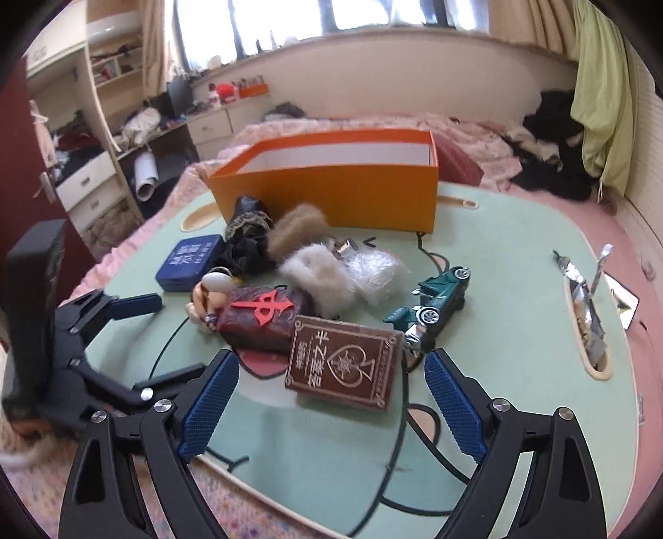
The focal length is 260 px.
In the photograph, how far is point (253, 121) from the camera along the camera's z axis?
1282mm

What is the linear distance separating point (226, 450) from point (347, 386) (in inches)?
3.22

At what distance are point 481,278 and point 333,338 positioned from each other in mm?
130

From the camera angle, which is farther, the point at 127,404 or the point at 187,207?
the point at 187,207

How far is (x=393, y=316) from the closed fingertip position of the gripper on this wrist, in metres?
0.037

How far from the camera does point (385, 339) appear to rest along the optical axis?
0.115 metres

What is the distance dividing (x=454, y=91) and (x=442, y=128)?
41.7 centimetres

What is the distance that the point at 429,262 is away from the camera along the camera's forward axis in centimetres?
19.5

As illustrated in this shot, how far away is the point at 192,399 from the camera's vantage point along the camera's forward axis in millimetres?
72

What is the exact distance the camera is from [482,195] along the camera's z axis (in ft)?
0.867

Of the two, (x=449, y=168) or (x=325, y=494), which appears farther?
(x=449, y=168)

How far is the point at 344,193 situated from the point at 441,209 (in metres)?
0.114

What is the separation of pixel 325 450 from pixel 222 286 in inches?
4.90

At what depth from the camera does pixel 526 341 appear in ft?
0.424

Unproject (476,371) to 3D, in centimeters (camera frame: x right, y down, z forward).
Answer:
(8.5, 5.2, 12.6)

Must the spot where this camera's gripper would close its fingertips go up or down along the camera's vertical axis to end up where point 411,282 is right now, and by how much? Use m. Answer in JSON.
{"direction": "up", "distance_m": 0.036}

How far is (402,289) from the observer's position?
0.179m

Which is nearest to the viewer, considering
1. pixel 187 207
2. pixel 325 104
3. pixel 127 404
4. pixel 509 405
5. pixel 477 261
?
pixel 509 405

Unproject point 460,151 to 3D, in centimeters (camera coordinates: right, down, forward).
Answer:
(20.6, -20.8, 33.0)

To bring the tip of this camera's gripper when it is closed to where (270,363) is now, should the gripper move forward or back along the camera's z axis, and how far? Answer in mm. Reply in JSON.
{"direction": "forward", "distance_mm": 23}

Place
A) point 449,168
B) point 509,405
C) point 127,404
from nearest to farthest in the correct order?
point 509,405 → point 127,404 → point 449,168

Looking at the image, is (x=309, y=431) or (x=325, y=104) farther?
(x=325, y=104)

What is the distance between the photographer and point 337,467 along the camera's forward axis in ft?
0.338

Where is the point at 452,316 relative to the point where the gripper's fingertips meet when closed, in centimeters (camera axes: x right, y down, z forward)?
(8.0, -1.4, 2.7)

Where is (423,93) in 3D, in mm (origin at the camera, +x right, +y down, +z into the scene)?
(492, -1004, 1012)

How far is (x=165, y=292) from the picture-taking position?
221mm

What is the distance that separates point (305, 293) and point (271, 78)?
67.52 inches
